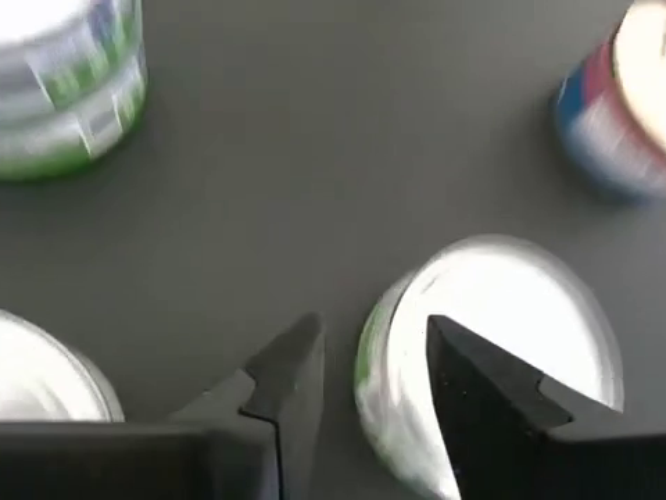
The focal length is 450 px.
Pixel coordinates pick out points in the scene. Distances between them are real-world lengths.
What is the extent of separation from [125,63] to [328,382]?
0.403 ft

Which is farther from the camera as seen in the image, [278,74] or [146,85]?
[278,74]

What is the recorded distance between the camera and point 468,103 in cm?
22.4

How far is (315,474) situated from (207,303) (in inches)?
2.71

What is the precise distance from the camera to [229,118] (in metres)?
0.182

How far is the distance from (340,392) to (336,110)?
11.9cm

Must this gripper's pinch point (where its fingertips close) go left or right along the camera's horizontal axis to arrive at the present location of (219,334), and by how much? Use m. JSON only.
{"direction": "left", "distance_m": 0.050}

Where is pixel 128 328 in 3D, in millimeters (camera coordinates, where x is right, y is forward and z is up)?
(-67, 148, -26)

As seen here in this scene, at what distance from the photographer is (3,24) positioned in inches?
3.89

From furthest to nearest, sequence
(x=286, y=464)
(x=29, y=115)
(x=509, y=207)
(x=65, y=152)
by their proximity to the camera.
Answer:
(x=509, y=207), (x=65, y=152), (x=29, y=115), (x=286, y=464)

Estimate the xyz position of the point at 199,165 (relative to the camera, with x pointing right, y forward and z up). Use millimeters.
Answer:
(-51, 172, 32)

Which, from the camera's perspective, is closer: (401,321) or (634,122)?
(401,321)

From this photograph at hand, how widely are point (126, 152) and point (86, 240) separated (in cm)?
3.7

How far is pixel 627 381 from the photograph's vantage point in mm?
201

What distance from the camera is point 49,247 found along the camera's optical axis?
0.148 meters

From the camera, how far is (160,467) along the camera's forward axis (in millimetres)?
33

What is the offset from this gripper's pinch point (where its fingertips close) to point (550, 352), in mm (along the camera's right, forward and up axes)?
(61, 38, -14)

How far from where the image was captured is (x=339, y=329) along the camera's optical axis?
0.554 ft

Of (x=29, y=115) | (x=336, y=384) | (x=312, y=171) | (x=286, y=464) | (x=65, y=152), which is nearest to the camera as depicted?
(x=286, y=464)

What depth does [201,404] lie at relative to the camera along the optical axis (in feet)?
0.205

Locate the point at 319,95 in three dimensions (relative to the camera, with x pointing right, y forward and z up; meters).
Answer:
(-0.006, 0.199, 0.068)

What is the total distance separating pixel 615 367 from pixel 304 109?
180mm

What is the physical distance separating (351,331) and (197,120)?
10.2 centimetres

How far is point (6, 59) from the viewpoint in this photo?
0.101 metres

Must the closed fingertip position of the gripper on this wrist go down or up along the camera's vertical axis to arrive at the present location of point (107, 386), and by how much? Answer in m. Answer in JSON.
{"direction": "down", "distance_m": 0.023}

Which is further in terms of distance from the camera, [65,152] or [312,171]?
[312,171]

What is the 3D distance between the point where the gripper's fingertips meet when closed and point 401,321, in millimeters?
31
